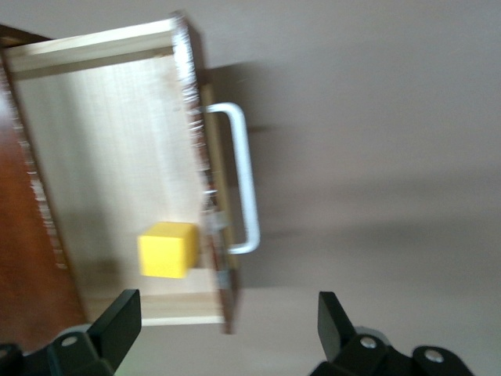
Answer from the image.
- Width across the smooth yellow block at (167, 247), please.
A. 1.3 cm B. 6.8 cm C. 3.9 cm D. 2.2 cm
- B
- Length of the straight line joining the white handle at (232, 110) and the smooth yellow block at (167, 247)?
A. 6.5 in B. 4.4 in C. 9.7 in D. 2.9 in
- A
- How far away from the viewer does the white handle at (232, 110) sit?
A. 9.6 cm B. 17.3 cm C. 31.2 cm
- C
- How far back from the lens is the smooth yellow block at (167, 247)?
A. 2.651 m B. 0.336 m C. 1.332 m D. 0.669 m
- B
